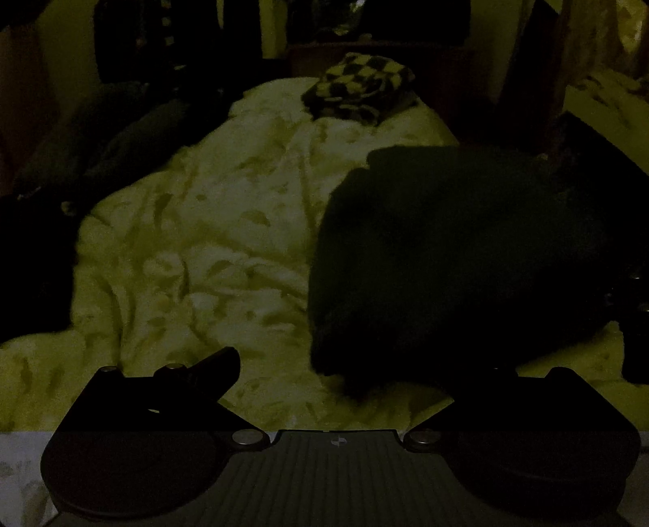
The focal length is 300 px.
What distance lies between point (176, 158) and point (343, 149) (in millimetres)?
362

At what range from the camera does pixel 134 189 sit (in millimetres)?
450

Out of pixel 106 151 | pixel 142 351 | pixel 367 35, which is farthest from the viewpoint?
pixel 367 35

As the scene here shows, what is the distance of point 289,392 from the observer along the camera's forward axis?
27.9cm

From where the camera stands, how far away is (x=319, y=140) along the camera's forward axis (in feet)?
1.849

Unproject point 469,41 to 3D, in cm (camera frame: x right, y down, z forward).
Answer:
(85.3, -146.5, 133.2)

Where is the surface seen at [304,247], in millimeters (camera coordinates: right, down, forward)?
(-35, -34, 372)

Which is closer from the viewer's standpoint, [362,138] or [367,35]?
[362,138]

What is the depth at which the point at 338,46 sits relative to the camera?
4.287 ft

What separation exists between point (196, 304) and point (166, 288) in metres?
0.063

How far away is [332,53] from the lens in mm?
1333

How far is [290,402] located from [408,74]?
736 mm

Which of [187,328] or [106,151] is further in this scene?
[106,151]

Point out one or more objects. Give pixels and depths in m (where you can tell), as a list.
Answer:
- folded black-and-cream checkered garment (361,91): 0.577 m
- pale leaf-patterned bedcover (211,243): 0.395 m
- dark folded garment (466,259)

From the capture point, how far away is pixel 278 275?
360 millimetres

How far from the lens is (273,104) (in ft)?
2.271

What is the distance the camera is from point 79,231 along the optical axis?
14.11 inches

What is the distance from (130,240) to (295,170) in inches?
11.61
